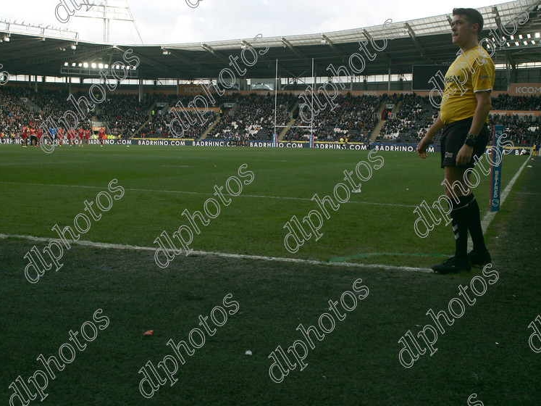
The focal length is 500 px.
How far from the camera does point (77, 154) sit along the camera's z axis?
26809mm

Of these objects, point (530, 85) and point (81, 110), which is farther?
point (81, 110)

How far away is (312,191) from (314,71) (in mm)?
51431

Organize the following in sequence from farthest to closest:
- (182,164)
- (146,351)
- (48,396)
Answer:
1. (182,164)
2. (146,351)
3. (48,396)

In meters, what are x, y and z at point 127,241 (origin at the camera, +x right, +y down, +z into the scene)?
(-1.52, 0.41, 5.30)

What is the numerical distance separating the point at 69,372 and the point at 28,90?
225 ft

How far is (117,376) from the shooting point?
2.20 meters

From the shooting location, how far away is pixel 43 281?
3.68 m

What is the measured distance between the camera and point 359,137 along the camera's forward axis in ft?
168

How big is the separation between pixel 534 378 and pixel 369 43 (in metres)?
50.0

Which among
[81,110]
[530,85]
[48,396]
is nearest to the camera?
[48,396]

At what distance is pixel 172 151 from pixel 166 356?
31.0m

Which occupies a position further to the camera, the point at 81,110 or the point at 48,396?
the point at 81,110

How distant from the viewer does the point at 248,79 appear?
2590 inches

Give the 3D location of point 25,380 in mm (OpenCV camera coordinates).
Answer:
(-1063, 769, 2169)

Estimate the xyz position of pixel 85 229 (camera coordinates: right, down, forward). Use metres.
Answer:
(-2.21, 0.32, 5.98)

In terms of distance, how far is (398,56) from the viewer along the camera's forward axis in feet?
175

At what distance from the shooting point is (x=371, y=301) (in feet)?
10.9

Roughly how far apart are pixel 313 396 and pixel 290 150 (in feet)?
126

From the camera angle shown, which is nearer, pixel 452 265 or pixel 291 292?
pixel 291 292

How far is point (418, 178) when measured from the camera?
49.4ft

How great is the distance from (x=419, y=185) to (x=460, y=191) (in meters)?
8.69

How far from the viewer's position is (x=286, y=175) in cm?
1540
